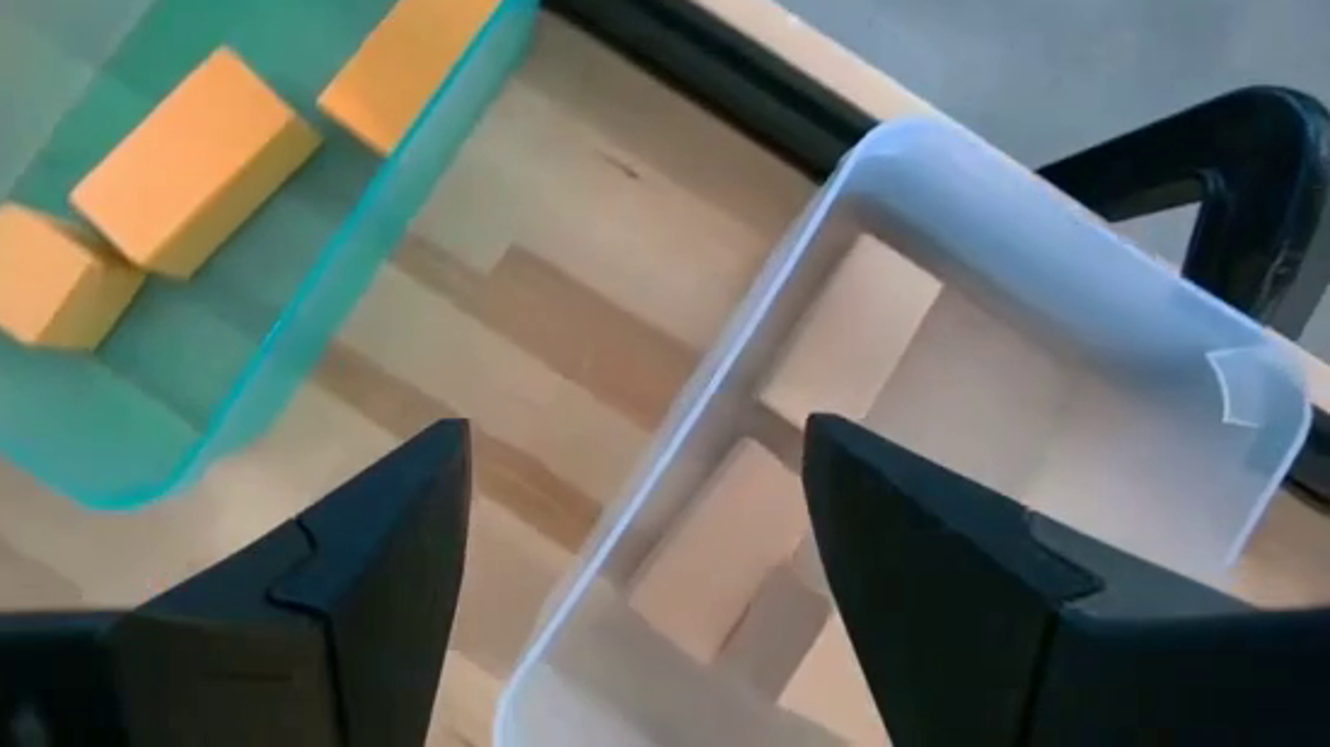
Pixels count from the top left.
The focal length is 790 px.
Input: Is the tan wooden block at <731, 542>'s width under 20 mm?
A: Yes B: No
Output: B: No
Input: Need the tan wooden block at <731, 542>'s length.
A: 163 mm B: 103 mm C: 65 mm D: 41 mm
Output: C: 65 mm
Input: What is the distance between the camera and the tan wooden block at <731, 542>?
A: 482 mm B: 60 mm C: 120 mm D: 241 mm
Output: D: 241 mm
